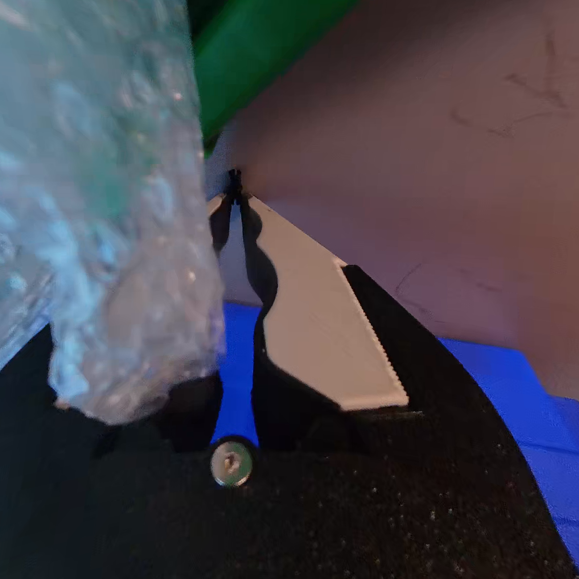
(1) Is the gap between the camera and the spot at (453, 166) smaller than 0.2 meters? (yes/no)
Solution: yes
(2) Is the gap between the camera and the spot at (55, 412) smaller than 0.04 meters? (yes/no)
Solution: no
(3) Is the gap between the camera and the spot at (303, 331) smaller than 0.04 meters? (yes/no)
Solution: no
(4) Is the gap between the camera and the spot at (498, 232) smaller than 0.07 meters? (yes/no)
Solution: no
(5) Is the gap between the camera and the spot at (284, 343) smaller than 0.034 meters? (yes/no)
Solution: no
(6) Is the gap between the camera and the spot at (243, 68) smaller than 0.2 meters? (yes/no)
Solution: yes
